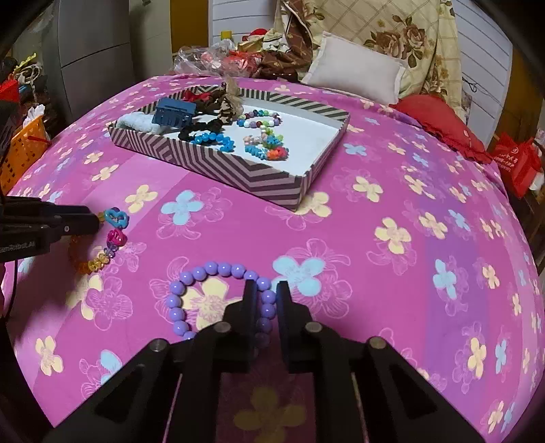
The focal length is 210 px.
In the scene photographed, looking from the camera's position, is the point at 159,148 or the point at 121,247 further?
the point at 159,148

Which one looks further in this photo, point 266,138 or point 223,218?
point 266,138

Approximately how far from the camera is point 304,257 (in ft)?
0.48

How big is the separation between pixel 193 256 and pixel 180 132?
8.06 inches

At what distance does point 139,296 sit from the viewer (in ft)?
0.40

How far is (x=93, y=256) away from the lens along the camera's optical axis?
0.14 meters

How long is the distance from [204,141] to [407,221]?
0.26 metres

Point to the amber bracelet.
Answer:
(92, 262)

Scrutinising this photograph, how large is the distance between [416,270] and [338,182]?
0.12 m

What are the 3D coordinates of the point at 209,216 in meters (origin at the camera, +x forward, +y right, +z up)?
(0.169, -0.044, 0.014)

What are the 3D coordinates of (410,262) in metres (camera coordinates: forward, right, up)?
(0.146, 0.128, -0.025)

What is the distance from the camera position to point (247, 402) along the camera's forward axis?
3.37 inches

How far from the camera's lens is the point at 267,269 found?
14.0 centimetres

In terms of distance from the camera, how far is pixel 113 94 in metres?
0.89

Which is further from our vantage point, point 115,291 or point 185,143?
point 185,143

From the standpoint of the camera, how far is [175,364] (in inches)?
2.47

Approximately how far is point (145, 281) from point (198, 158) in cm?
12.1

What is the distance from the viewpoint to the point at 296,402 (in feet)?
0.28
